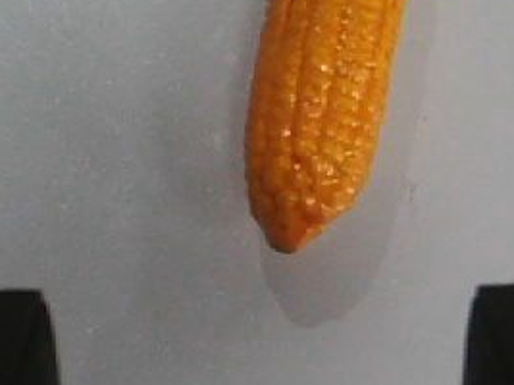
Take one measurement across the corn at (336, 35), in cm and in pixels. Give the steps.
Actual size ≈ 3.9 cm
Opposite edges: (263, 22), (396, 46)
Apparent size = √((396 − 263)² + (46 − 22)²) = 135 px
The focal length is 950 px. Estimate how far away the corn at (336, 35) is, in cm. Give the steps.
Depth = focal length × actual size ÷ apparent size = 950 × 3.9 ÷ 135 = 27.4 cm
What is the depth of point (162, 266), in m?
0.286
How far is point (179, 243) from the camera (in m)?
0.289
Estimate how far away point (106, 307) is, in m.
0.282
